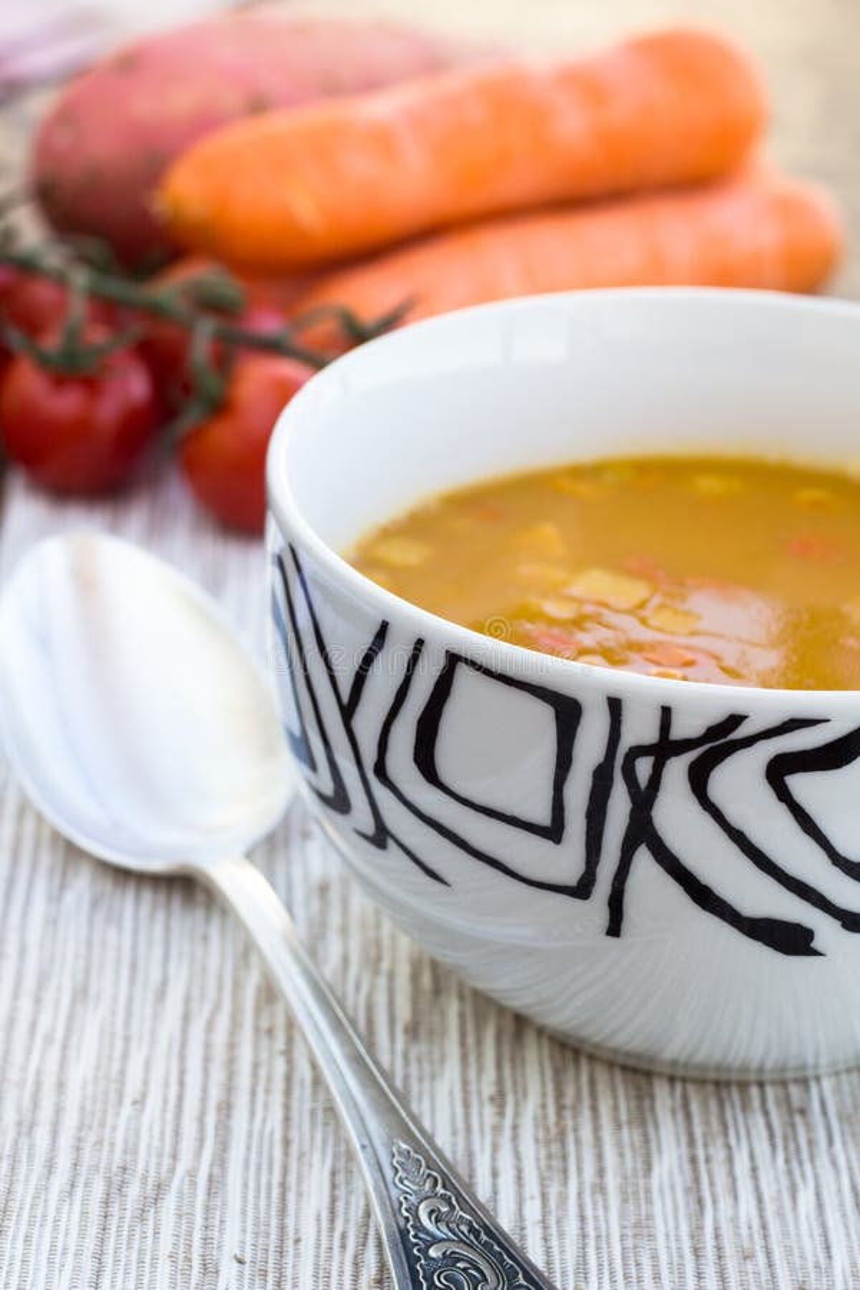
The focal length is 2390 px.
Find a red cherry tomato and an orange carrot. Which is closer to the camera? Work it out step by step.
Red cherry tomato: pixel (241, 440), depth ≈ 49.4 cm
Orange carrot: pixel (465, 149), depth ≈ 55.1 cm
Comparison: 49.4 < 55.1
Closer: red cherry tomato
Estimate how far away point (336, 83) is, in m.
0.611
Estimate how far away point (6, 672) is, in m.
0.428
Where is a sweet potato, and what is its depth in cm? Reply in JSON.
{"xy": [191, 103], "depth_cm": 58.8}
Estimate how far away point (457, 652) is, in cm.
33.3
